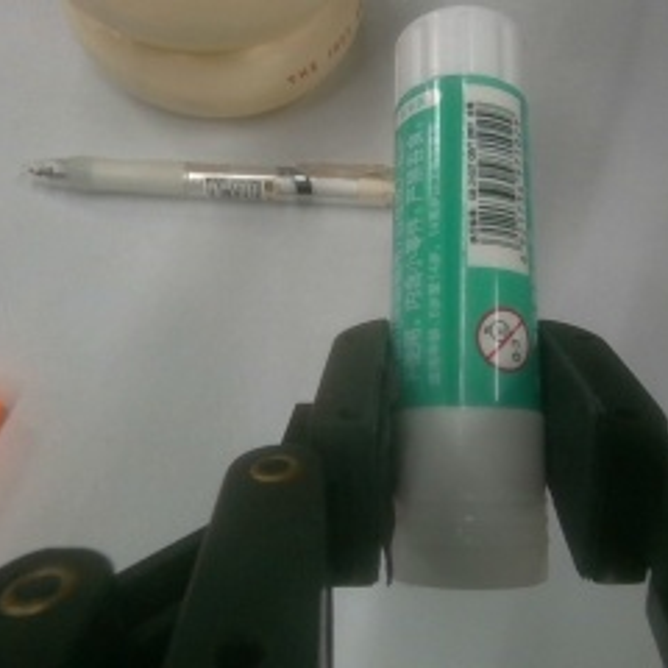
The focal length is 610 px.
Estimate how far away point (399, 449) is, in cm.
8.3
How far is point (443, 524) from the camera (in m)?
0.079
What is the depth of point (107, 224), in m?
0.204
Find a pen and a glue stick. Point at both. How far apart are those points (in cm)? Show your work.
Pen: at (313, 182), depth ≈ 20.7 cm
Glue stick: at (468, 496), depth ≈ 7.9 cm
Difference across the image ≈ 8.4 cm
Depth difference = 20.7 − 7.9 = 12.8 cm
Straight-line distance = √(difference across the image² + depth difference²) = √(8.4² + 12.8²) = 15.3 cm
